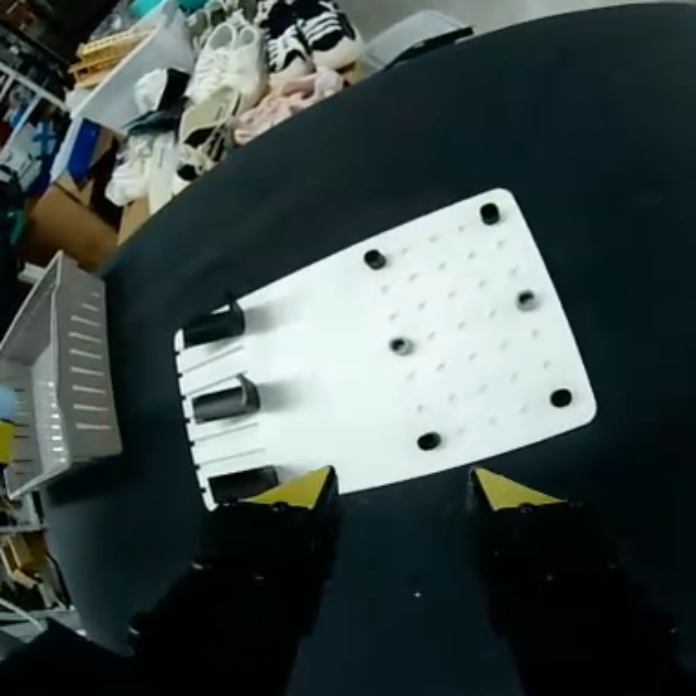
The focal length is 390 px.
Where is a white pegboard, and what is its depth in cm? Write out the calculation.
Location: (348, 405)
Edge pixels: (329, 256), (411, 476)
Size in pixels = √((411 - 329)² + (476 - 256)²) = 235 px
True size ≈ 15.8 cm
Distance from the camera = focal length · true size / size in pixels = 390 · 15.8 / 235 = 26.2 cm
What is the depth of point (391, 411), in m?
0.235
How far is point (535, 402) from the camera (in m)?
0.211
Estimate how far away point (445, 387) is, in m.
0.228
